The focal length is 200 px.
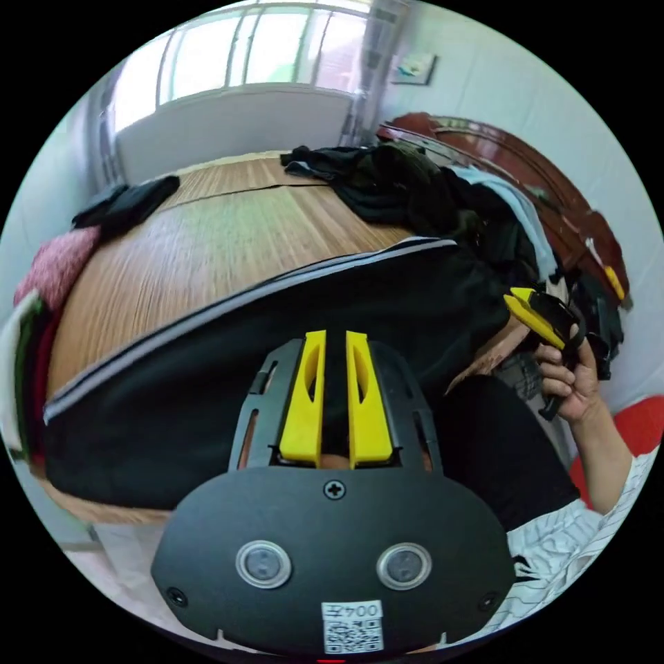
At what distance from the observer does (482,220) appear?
2.254 feet

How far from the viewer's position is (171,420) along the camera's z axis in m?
0.230

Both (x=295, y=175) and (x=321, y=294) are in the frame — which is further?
(x=295, y=175)

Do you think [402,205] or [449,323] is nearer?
[449,323]

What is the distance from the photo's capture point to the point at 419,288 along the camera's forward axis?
0.440 meters

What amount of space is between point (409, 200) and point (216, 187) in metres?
0.974

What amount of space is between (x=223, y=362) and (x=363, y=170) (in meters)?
1.076

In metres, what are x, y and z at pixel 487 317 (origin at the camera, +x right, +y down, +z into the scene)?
(0.393, -0.059, 0.412)

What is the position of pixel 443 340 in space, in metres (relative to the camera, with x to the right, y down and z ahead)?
(0.226, 0.001, 0.374)

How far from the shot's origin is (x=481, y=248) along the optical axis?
0.698 m

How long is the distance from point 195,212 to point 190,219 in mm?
64

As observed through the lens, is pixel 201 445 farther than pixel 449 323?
No

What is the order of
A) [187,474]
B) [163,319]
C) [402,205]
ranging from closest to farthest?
[187,474], [163,319], [402,205]

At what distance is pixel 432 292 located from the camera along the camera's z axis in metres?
0.440

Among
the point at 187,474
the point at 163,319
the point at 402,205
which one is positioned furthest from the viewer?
the point at 402,205

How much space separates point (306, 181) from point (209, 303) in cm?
91.1

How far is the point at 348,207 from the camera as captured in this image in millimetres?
733

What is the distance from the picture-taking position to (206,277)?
16.39 inches

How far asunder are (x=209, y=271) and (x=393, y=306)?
465mm

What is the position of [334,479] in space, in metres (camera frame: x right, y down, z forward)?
(0.000, 0.041, 0.049)

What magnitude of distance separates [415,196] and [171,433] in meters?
1.042

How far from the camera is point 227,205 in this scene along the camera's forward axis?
627 mm

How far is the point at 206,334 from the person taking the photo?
0.960ft
